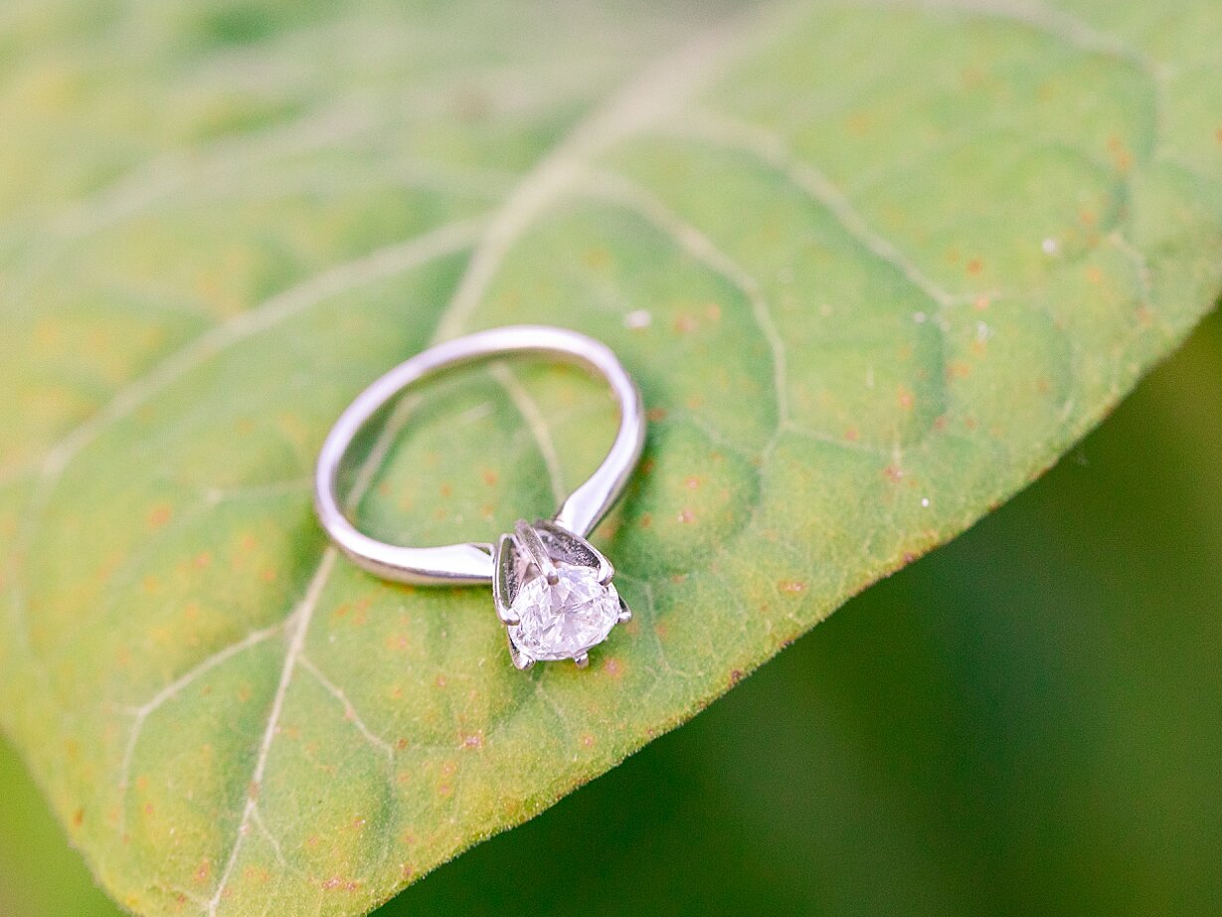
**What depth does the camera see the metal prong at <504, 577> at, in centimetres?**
roughly 8.6 cm

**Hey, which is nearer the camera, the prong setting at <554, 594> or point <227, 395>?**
the prong setting at <554, 594>

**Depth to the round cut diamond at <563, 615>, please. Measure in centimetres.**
roughly 8.4 cm

